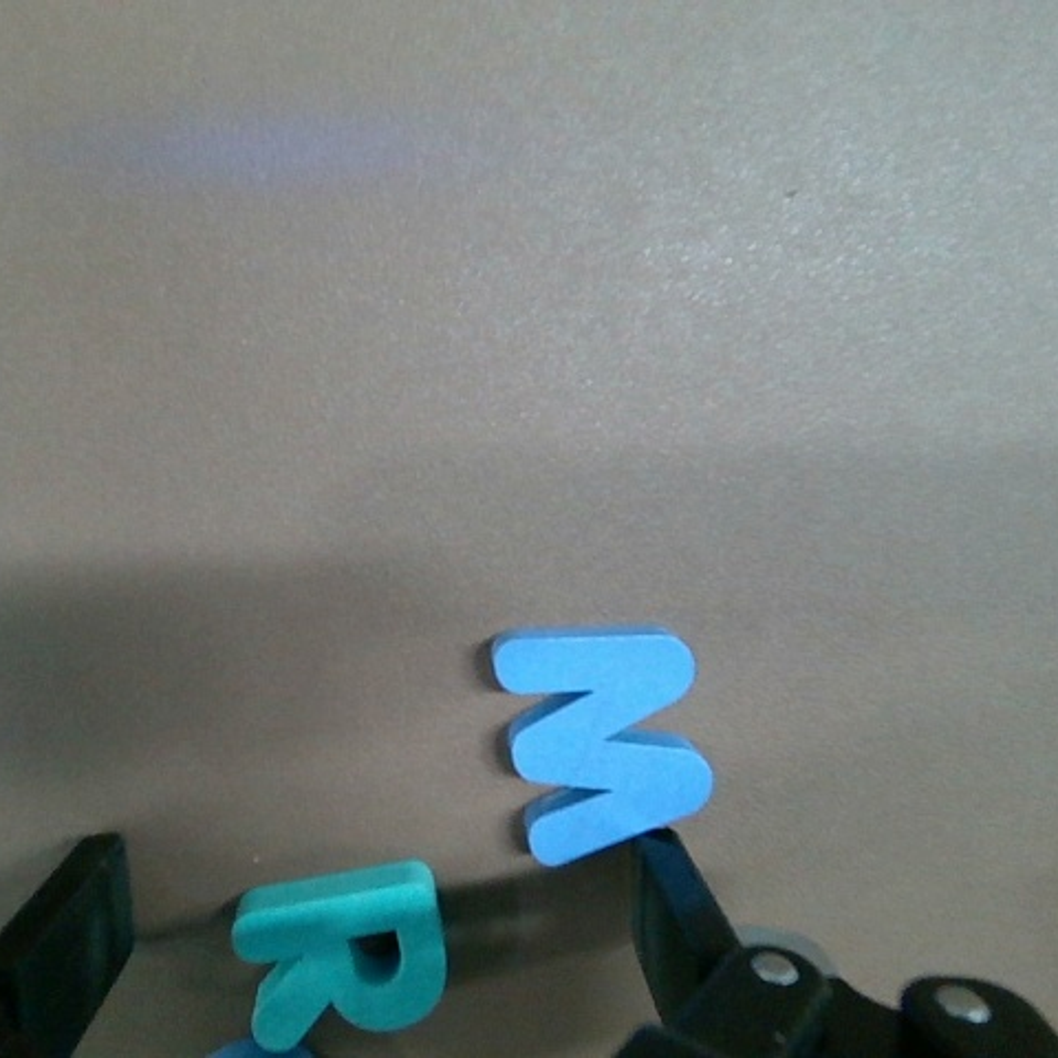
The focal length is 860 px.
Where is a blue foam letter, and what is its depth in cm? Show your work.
Position in the image: (638, 781)
Opposite edges: (586, 630), (627, 835)
Size in pixels = sqrt((627 - 586)^2 + (835 - 630)^2) = 209 px
Physical size ≈ 3.5 cm
Distance = focal length * physical size / size in pixels = 860 * 3.5 / 209 = 14.4 cm
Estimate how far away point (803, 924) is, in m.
0.149
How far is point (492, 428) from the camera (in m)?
0.138
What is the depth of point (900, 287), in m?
0.138
